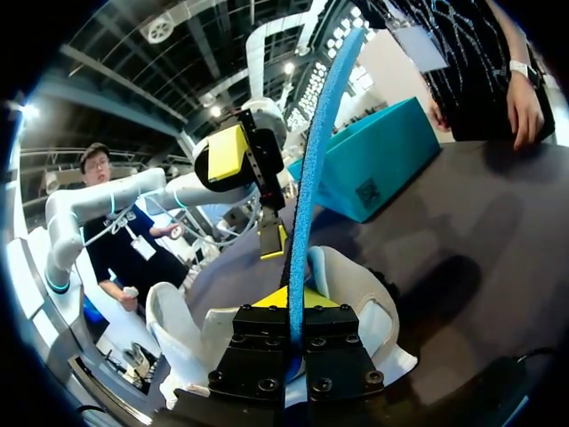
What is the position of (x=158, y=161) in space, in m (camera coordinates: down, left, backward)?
(-2.275, 5.492, -5.685)

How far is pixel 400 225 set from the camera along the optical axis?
250mm

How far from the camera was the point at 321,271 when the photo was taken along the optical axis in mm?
116

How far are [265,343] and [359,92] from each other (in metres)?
7.997

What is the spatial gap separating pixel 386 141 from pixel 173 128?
7.355 meters

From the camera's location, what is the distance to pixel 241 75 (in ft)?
16.313

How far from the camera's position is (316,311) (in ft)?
0.266

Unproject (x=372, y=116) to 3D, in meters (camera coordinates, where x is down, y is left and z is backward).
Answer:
(-0.312, -0.229, -0.480)

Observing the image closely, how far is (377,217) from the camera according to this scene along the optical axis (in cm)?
30.9

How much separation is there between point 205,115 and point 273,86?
124.19 inches

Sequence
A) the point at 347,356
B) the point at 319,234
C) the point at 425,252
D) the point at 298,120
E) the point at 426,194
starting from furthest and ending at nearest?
1. the point at 298,120
2. the point at 319,234
3. the point at 426,194
4. the point at 425,252
5. the point at 347,356

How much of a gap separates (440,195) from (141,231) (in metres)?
1.216

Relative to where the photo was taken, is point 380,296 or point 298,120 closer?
point 380,296

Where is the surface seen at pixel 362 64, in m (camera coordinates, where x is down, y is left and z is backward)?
(-5.186, -2.187, -4.413)

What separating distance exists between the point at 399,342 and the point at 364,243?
0.566 feet

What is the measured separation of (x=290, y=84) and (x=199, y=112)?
4.044 m

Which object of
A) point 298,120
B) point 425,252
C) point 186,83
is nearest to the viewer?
point 425,252

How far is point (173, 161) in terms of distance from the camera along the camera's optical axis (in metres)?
6.346

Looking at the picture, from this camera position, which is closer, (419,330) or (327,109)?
(327,109)

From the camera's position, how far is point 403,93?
4074 millimetres

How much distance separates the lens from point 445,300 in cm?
11.9

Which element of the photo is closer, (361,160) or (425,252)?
(425,252)

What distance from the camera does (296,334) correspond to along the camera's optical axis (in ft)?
0.252
